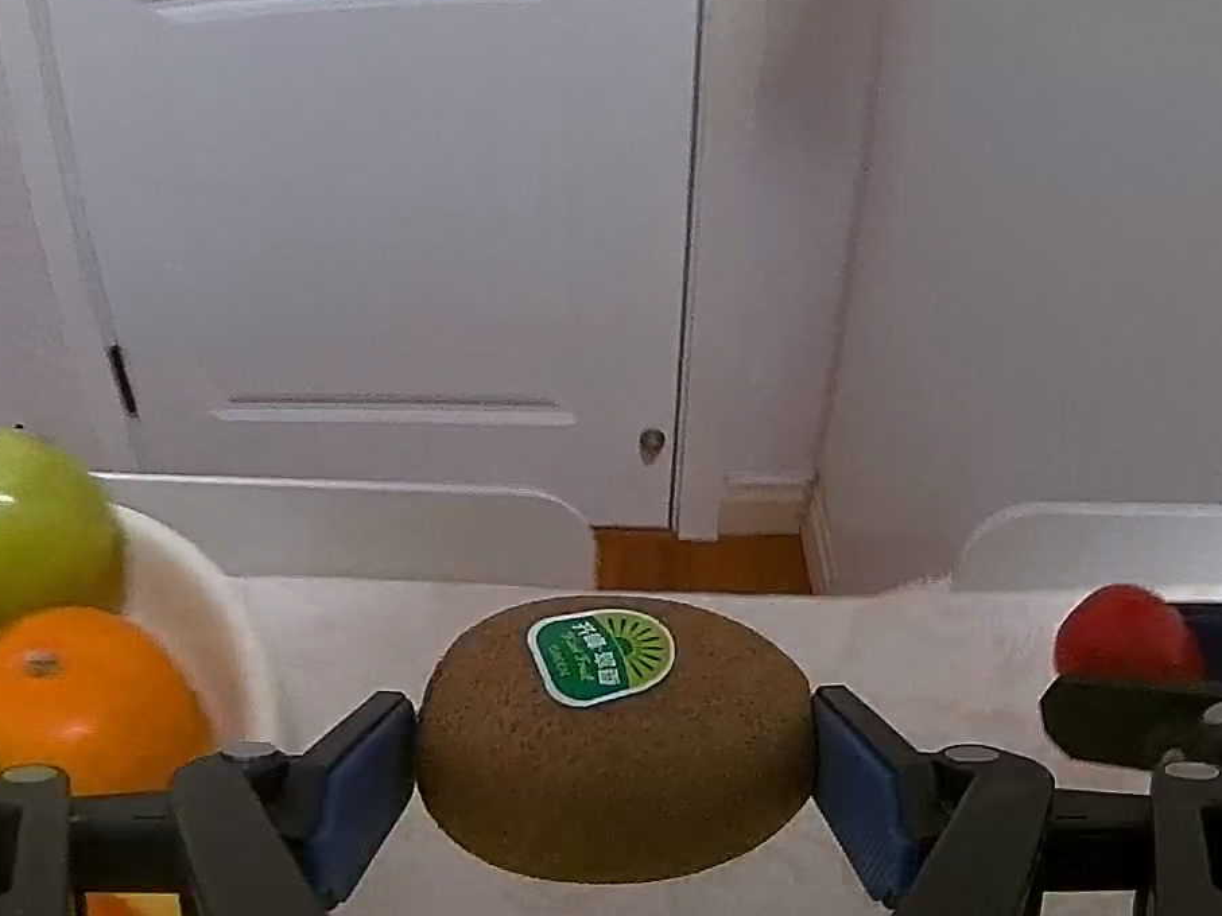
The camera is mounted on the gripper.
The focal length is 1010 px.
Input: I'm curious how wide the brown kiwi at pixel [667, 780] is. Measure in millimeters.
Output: 55 mm.
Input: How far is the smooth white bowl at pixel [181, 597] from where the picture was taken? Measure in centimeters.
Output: 23.5 cm.
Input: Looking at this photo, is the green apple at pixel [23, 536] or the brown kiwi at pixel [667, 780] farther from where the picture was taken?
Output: The green apple.
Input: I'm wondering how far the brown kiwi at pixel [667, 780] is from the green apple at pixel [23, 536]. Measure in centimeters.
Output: 16.6 cm.
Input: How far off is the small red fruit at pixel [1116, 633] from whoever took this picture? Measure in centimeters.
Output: 17.1 cm.
